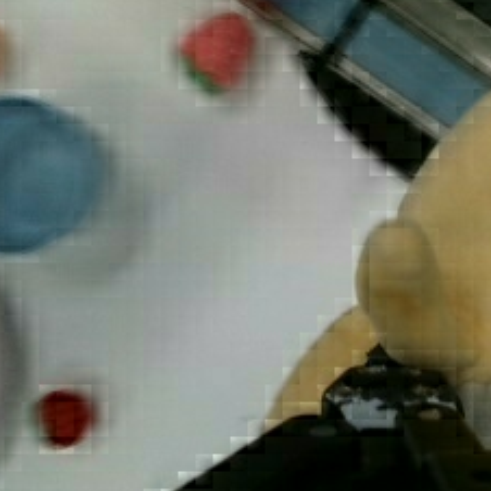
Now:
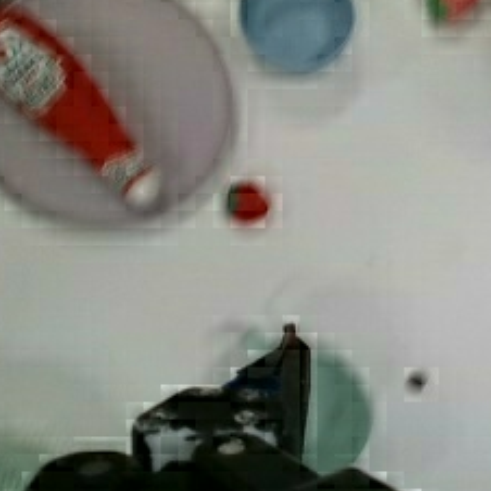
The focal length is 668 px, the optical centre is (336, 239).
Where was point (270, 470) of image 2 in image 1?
on the gripper
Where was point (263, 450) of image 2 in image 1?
on the gripper
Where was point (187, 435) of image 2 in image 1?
on the gripper
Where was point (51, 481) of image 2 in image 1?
on the gripper
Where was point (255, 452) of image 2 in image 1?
on the gripper
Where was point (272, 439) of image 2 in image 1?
on the gripper
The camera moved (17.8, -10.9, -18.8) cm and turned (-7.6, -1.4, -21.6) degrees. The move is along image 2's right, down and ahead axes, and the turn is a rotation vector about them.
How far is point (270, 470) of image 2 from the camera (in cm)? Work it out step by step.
Match in image 1: it moves with the camera, so can't triangulate
Depth: about 9.5 cm
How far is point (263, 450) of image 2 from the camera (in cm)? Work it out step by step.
Match in image 1: it moves with the camera, so can't triangulate
Depth: about 10.0 cm
